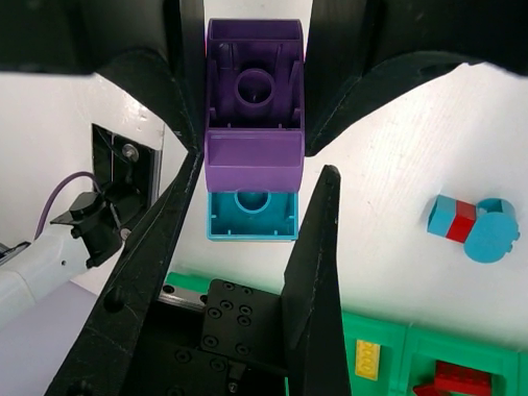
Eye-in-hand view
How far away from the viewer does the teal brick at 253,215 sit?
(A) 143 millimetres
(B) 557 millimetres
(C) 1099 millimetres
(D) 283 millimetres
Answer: A
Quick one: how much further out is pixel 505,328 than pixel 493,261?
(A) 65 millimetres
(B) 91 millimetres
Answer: A
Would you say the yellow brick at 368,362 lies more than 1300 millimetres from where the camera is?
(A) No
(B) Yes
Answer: A
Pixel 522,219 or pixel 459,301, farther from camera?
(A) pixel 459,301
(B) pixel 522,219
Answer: A
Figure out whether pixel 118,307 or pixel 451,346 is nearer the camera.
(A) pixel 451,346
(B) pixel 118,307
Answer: B
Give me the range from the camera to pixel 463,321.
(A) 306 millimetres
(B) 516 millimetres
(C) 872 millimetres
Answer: B
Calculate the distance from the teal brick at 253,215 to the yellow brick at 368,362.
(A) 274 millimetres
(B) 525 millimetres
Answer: B
